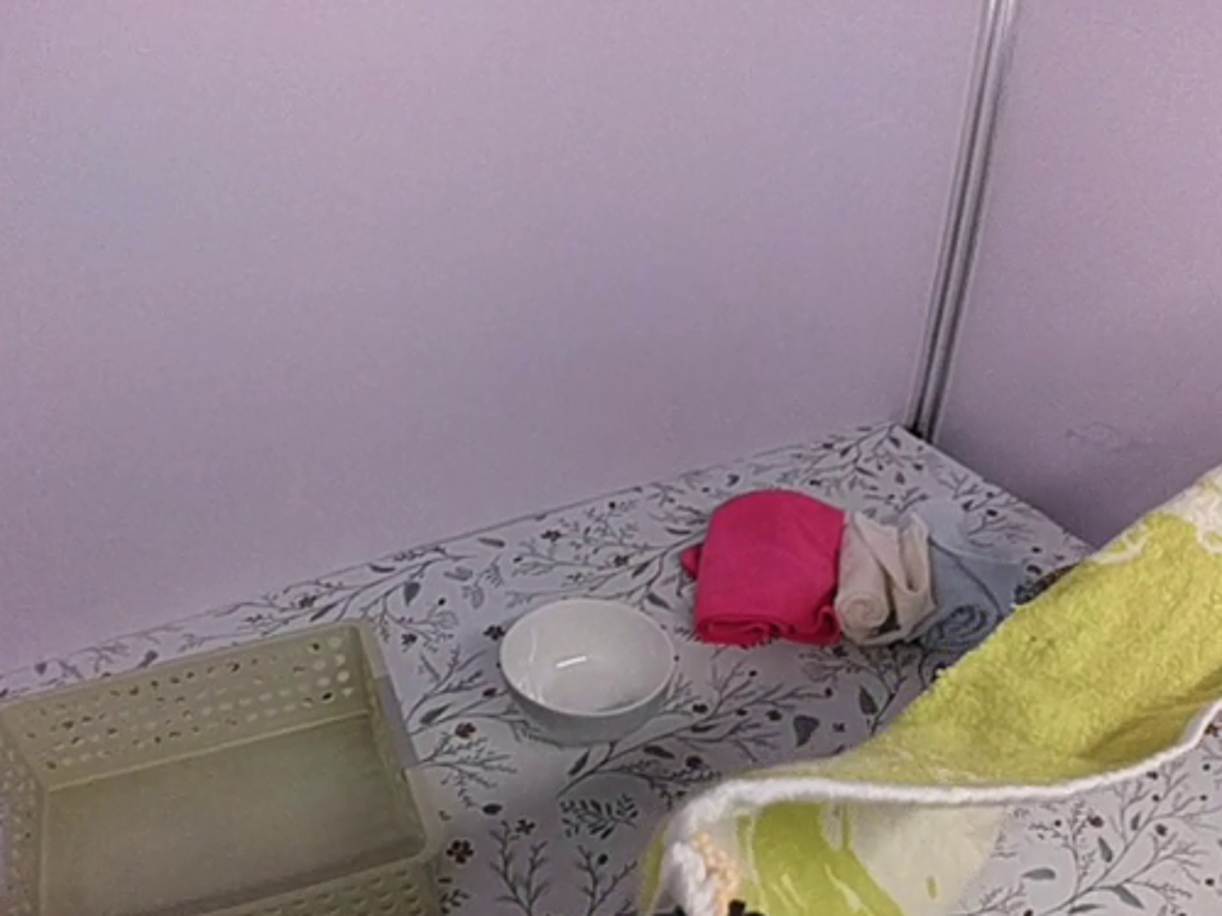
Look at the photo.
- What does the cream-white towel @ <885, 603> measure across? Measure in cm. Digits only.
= 7.6
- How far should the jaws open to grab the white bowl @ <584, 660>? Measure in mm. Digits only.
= 116
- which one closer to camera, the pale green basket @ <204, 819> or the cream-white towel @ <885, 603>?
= pale green basket
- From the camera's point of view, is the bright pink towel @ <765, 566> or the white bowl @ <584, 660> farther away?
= bright pink towel
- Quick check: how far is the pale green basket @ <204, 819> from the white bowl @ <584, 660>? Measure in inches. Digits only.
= 11.7
